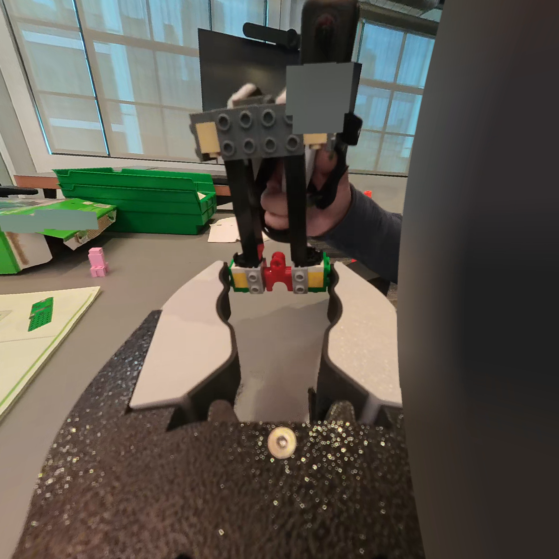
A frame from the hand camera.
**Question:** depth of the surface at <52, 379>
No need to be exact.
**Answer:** 19 cm

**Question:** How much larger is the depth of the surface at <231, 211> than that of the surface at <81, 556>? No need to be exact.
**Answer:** 77 cm

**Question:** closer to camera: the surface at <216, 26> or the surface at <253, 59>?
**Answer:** the surface at <253, 59>

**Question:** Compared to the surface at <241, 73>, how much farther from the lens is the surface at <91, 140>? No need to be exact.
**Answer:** 96 cm

